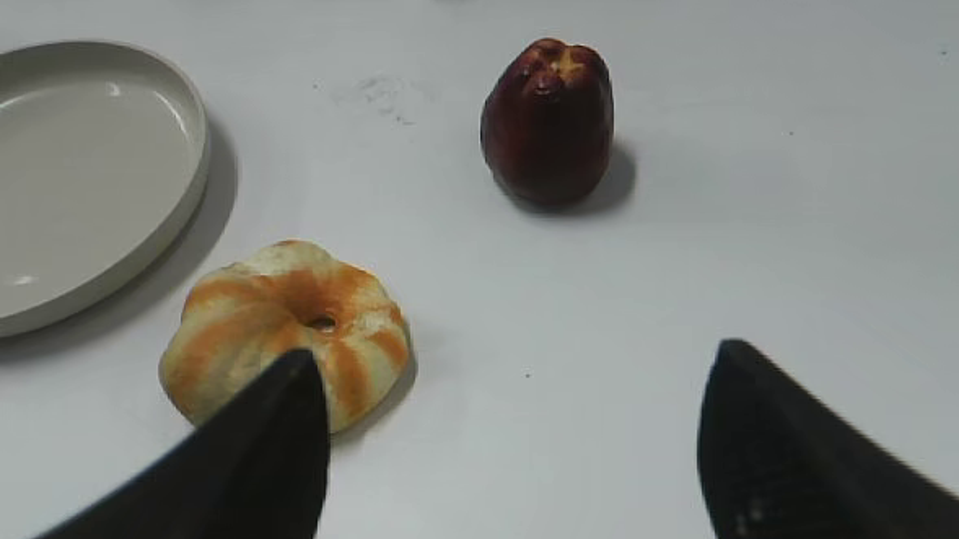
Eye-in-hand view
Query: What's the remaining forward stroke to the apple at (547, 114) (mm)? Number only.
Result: 276
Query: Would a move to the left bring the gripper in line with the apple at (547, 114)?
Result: No
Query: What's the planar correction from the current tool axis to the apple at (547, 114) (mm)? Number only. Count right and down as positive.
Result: (20, 29)
